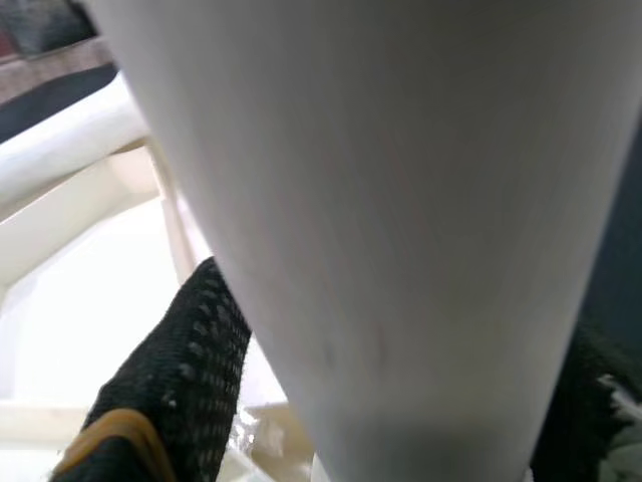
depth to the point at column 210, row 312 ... 0.069 m
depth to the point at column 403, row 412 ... 0.054 m
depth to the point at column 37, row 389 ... 0.165 m
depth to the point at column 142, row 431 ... 0.054 m
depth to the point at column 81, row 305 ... 0.201 m
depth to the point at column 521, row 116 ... 0.042 m
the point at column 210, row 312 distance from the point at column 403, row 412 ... 0.035 m
